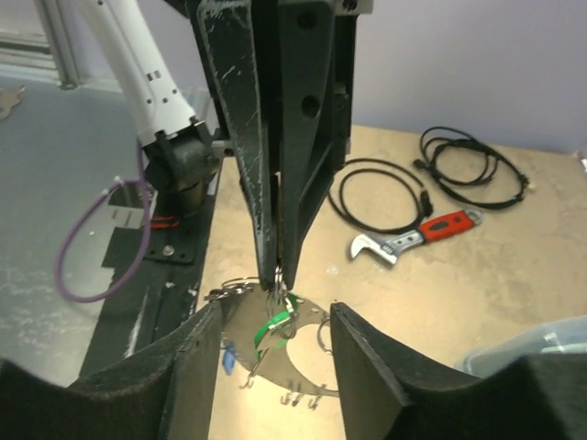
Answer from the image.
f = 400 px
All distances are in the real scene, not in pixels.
[INFO] line length the point at (181, 111) to the point at (421, 190): 42.9 centimetres
[INFO] estimated depth of the point at (181, 111): 47.0 centimetres
[INFO] dist the point at (523, 200) to the point at (538, 206): 2.9 centimetres
[INFO] farther from camera (the point at (74, 292) vs the point at (523, 200)): the point at (523, 200)
[INFO] measured depth of the point at (421, 190): 69.7 centimetres
[INFO] 3D dist the point at (424, 336) to the point at (27, 246): 53.7 centimetres
[INFO] the point at (27, 246) distance from lens: 51.0 centimetres
[INFO] depth of the point at (424, 336): 52.9 centimetres
